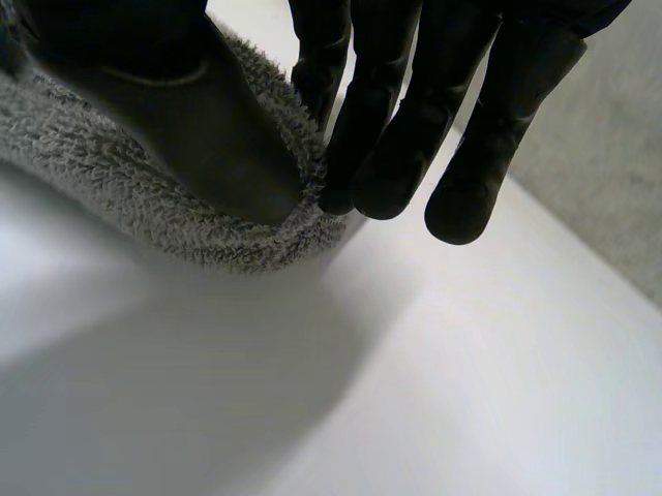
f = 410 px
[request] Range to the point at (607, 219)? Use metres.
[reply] Its depth is about 0.583 m.
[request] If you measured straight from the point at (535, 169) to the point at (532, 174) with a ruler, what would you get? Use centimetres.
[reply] Roughly 0.7 cm.
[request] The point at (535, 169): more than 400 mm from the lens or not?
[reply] Yes
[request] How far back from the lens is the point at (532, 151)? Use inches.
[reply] 24.1 in, roughly.
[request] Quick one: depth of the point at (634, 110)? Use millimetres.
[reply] Around 536 mm.
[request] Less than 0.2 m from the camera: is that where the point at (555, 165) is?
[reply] No
